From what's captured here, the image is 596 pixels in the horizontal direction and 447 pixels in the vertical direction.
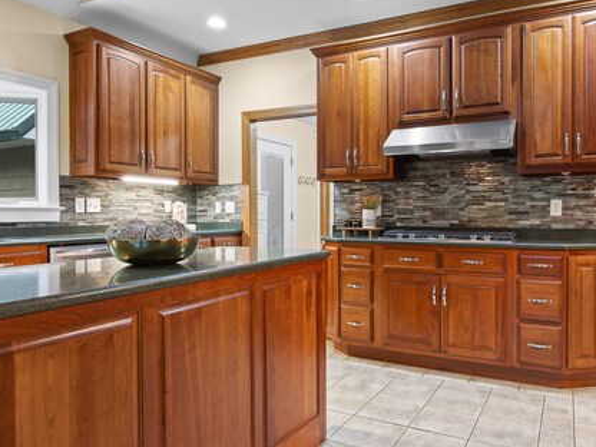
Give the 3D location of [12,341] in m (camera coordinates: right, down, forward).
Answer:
(-0.61, 0.26, 1.08)

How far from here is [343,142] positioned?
3851 mm

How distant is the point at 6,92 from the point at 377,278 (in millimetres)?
3155

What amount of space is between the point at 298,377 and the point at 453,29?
2696mm

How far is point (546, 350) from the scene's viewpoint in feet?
9.30

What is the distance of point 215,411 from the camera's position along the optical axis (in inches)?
64.3

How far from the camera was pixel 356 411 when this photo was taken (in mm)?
2629

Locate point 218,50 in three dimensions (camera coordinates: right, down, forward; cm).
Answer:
(-81, -181, 494)

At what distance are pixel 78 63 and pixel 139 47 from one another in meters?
0.51

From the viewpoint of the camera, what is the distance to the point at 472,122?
10.8 ft

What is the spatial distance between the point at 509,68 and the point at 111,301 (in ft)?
9.83

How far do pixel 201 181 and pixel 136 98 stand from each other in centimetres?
103

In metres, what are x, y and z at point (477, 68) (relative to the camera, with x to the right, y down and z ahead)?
(1.31, -1.13, 3.24)

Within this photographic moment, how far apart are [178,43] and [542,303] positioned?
4.06m

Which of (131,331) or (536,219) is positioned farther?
(536,219)

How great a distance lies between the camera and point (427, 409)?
263cm

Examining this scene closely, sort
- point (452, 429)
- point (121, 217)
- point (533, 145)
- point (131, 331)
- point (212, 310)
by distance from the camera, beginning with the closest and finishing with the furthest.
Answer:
point (131, 331), point (212, 310), point (452, 429), point (533, 145), point (121, 217)

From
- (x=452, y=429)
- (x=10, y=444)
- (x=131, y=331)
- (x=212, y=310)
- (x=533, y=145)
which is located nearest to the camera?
(x=10, y=444)

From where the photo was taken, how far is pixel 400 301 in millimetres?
3346

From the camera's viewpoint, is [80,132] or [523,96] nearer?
[523,96]

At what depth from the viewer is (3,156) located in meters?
3.86

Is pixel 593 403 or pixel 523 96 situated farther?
pixel 523 96

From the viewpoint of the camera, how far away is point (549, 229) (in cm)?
330
